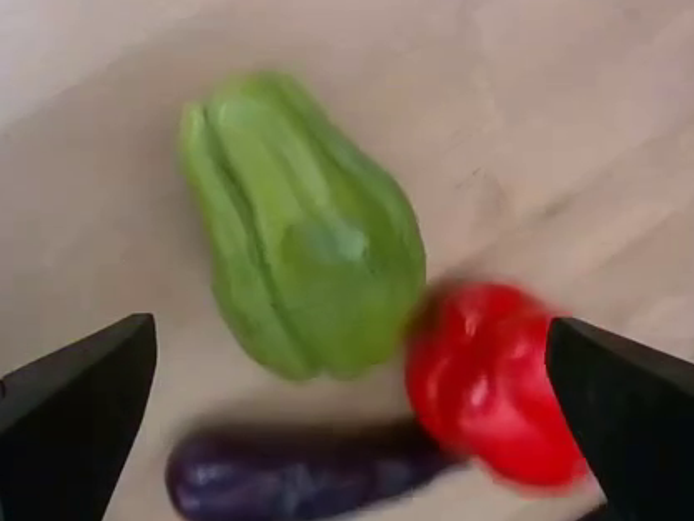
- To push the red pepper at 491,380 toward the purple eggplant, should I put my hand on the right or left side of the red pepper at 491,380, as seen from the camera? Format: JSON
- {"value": "right"}
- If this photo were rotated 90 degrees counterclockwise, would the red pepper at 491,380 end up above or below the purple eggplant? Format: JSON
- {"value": "above"}
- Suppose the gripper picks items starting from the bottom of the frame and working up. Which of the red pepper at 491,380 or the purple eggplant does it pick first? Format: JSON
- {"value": "the purple eggplant"}
